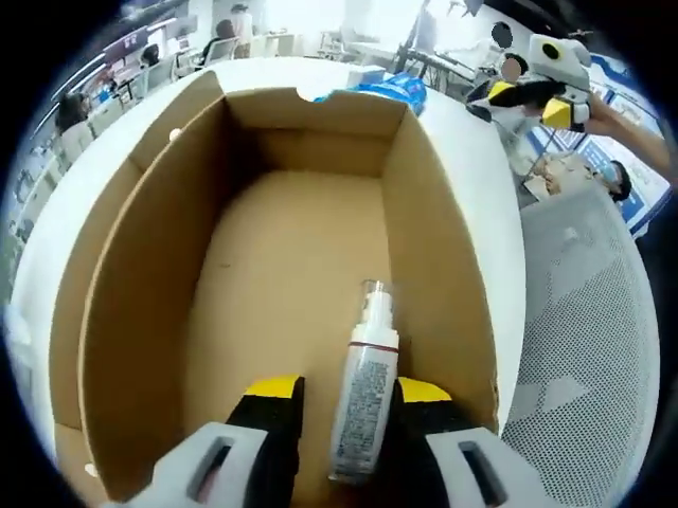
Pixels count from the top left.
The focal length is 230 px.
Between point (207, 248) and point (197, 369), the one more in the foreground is point (197, 369).
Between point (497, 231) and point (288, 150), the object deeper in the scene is point (497, 231).
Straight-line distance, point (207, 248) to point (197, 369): 0.095 m.
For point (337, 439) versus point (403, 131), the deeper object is point (403, 131).
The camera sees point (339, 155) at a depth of 0.184 m.
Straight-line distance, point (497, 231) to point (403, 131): 0.167 m.
